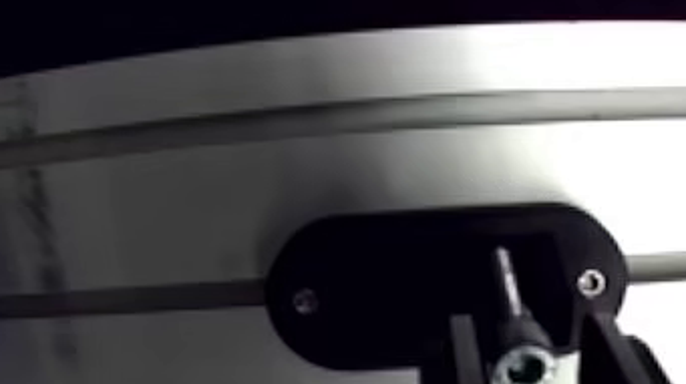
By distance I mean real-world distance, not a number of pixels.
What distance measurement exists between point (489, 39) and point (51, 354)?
0.560ft

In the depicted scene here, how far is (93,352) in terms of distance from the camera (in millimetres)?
239

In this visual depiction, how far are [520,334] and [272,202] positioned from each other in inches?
3.35

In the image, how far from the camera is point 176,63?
0.219m

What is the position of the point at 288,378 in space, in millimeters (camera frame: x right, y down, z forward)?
(-17, 58, 235)

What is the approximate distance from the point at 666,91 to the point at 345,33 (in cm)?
9.6

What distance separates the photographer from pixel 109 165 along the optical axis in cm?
22.6

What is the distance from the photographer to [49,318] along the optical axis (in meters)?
0.238

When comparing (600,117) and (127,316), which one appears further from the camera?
(127,316)

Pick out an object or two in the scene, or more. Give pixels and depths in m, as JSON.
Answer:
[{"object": "black oval holder", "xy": [351, 288], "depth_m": 0.217}]

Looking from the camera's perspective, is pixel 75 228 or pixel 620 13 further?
pixel 75 228

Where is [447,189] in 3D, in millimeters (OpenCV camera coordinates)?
(30, -1, 220)

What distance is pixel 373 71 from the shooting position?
215 mm

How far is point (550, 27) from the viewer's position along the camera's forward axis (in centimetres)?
20.9

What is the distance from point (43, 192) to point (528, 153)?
0.147 metres

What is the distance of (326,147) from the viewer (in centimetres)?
22.0

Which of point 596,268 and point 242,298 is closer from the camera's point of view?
point 596,268

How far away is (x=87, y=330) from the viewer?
0.780ft
